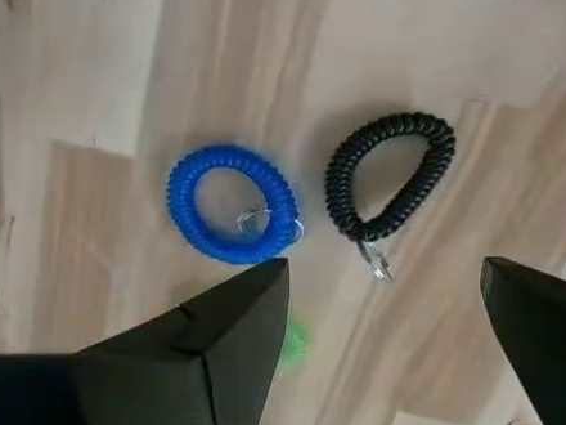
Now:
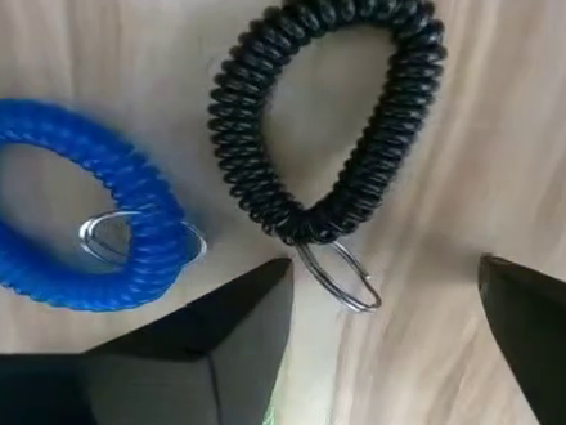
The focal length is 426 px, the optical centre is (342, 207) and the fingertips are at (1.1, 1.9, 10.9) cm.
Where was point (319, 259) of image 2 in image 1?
[367, 249]
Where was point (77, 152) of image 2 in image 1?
[258, 177]
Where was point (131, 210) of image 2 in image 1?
[274, 210]
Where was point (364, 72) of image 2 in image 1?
[410, 156]
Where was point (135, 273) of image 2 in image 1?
[262, 245]
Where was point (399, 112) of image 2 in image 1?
[424, 179]
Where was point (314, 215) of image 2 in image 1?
[368, 226]
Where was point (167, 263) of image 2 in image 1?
[281, 241]
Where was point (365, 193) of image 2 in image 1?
[398, 218]
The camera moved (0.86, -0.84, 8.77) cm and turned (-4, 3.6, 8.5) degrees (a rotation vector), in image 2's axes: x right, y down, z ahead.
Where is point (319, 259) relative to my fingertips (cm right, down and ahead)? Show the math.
Match in image 1: (367, 249)
Lens distortion: small
Corrected for the turn = (367, 249) rotated by (4, -3.6, -8.5) degrees = (344, 217)
Disparity in y = 217 − 259 = -42 px
Pixels from centre = 217 − 207 = 10 px
Depth = (focal length × move down − pixels from centre × move ahead) / disparity = (426 × (-0.84) − 10 × 8.77) / (-42) = (-357.84 − 87.7) / (-42) = -445.54 / (-42) = 10.6 cm
Right of the camera = (x − centre x) × depth / focal length = (319 − 342) × 10.6 / 426 = -0.6 cm
Down from the camera = (y − centre y) × depth / focal length = (259 − 207) × 10.6 / 426 = 1.3 cm
From the fingertips = (right, down, depth) − fingertips = (-0.6, 1.3, 10.6) − (1.1, 1.9, 10.9) = (-1.7, -0.6, -0.3) cm
Would the fingertips close on that exact spot? yes
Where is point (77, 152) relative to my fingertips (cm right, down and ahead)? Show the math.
Match in image 1: (258, 177)
Lens distortion: small
Corrected for the turn = (258, 177) rotated by (4, -3.6, -8.5) degrees = (223, 161)
Disparity in x = 223 − 77 = 146 px
Pixels from centre = 223 − 342 = -119 px
Depth = (focal length × move right − pixels from centre × move ahead) / disparity = (426 × 0.86 − (-119) × 8.77) / 146 = (366.36 − (-1043.63)) / 146 = 1409.99 / 146 = 9.7 cm
Right of the camera = (x − centre x) × depth / focal length = (77 − 342) × 9.7 / 426 = -6.0 cm
Down from the camera = (y − centre y) × depth / focal length = (152 − 207) × 9.7 / 426 = -1.3 cm
From the fingertips = (right, down, depth) − fingertips = (-6.0, -1.3, 9.7) − (1.1, 1.9, 10.9) = (-7.1, -3.2, -1.2) cm
Would the fingertips close on that exact spot? no
